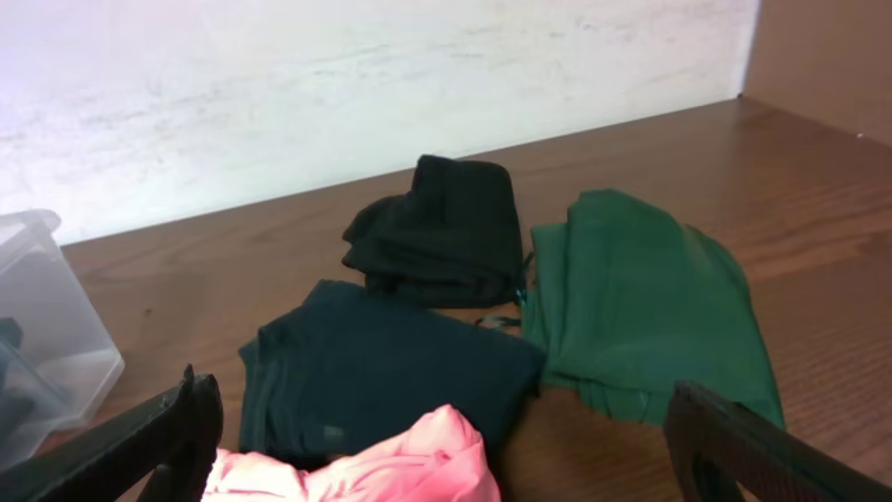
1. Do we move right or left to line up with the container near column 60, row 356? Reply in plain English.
From the hand's current position, the container near column 60, row 356 is to the left.
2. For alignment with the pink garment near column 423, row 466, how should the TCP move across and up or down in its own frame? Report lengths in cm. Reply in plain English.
The alignment correction needed for the pink garment near column 423, row 466 in the gripper's frame is 0.9 cm left and 10.5 cm down.
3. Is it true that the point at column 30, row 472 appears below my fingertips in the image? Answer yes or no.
Yes.
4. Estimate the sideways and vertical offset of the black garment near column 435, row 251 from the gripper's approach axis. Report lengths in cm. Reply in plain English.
To center the black garment near column 435, row 251 on the tool axis, the gripper moves 0.7 cm left and 7.4 cm down.
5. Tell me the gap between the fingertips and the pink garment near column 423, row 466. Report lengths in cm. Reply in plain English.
Straight-line range from the fingertips to the pink garment near column 423, row 466: 12.9 cm.
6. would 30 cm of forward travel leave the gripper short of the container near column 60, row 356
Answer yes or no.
no
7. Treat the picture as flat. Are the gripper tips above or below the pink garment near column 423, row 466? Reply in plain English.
In the picture, the gripper tips are above the pink garment near column 423, row 466.
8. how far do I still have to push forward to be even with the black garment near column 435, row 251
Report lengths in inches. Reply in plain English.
The axial distance from the jaws to the black garment near column 435, row 251 is 9.5 in.
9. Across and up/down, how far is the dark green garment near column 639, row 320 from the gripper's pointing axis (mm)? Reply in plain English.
The alignment correction needed for the dark green garment near column 639, row 320 in the tool frame is 114 mm right and 75 mm down.
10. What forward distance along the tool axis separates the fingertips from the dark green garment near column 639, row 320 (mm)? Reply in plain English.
Counting only the direction the gripper points, the dark green garment near column 639, row 320 is ahead of the jaw tips by 151 mm.
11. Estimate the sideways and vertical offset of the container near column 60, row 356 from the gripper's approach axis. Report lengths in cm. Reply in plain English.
The in-plane displacement from the gripper axis to the container near column 60, row 356 amounts to 27.1 cm left and 12.9 cm down.
